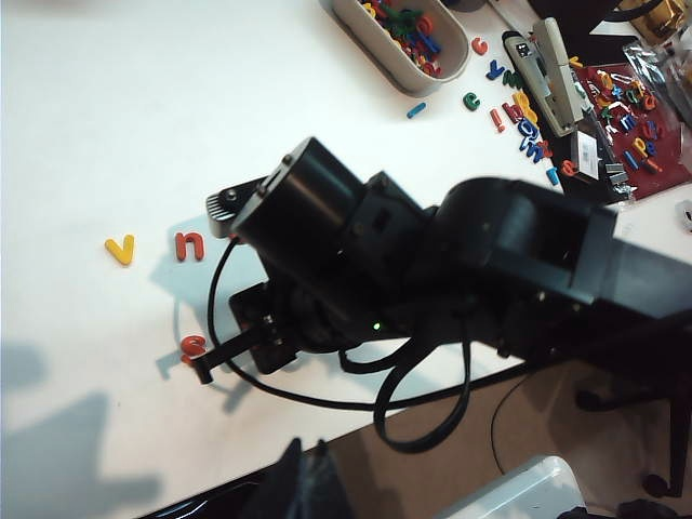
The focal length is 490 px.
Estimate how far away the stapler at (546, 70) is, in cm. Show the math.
Physical size ≈ 14.9 cm
Edges: (532, 38), (572, 131)
Apparent size = √((572 − 532)² + (131 − 38)²) = 101 px
Distance = focal length × physical size / apparent size = 490 × 14.9 / 101 = 72.3 cm
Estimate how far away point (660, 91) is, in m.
0.871
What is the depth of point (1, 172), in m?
0.385
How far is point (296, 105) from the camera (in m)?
0.527
